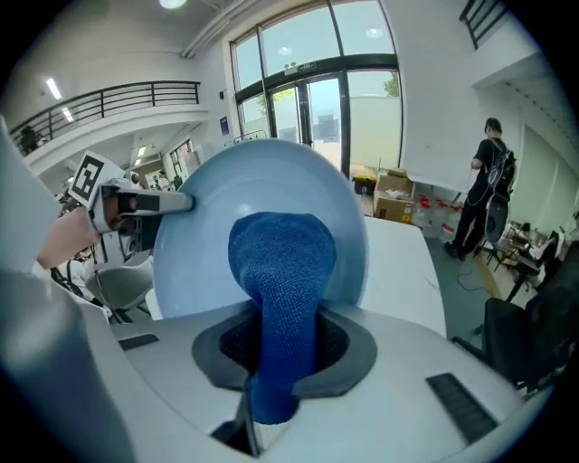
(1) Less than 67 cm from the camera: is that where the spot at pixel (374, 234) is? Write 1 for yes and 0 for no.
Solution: 1
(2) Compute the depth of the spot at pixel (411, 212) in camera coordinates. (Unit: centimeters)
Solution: It's roughly 131.8 cm from the lens.
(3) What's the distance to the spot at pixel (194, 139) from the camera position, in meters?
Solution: Close to 3.619 m.
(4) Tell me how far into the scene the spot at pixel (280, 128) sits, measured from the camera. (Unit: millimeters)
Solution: Roughly 2568 mm.
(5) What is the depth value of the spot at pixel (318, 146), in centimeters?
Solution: Approximately 243.6 cm.
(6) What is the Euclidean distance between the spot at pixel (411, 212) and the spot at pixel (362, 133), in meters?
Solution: Straight line: 1.590 m.
